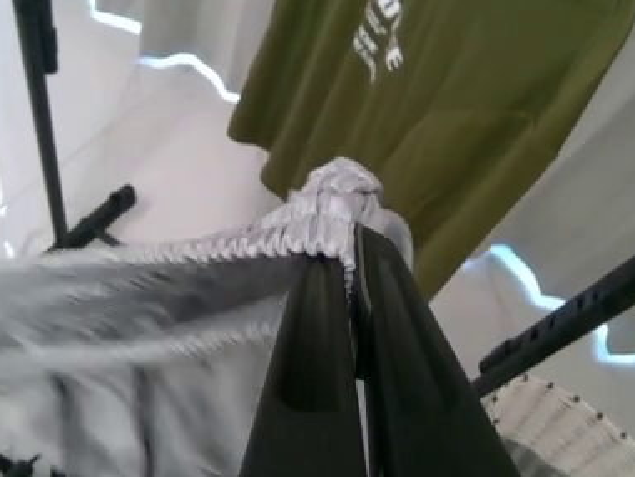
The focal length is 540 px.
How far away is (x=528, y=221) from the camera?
4.234 feet

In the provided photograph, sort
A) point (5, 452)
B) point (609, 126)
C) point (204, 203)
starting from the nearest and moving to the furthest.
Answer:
point (5, 452), point (609, 126), point (204, 203)

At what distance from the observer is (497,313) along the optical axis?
4.355 ft

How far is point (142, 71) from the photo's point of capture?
142.7 centimetres

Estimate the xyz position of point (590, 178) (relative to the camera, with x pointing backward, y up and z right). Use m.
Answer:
(-1.148, 0.125, 0.569)

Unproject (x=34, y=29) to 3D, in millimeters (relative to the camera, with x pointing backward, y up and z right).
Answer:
(-673, 262, -355)

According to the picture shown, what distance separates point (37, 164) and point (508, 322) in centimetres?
114.6

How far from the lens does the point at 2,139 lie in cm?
117.7

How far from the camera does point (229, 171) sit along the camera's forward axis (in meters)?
1.328

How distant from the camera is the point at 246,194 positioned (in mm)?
1304

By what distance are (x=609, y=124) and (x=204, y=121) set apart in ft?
3.004

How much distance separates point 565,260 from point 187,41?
1108mm

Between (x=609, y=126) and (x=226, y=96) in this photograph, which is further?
(x=226, y=96)

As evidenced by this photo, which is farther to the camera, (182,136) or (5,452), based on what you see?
(182,136)

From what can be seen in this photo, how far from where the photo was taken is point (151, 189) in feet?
4.033

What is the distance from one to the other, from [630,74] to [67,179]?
1.128m

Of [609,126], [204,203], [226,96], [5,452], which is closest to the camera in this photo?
[5,452]

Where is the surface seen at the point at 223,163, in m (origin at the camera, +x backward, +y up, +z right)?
(-1.339, 0.185, -0.233)

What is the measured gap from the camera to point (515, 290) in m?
1.383

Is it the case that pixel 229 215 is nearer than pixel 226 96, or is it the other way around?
pixel 229 215

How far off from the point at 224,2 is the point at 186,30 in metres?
0.156

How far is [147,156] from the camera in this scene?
4.196ft

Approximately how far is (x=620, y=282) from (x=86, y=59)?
1343 mm
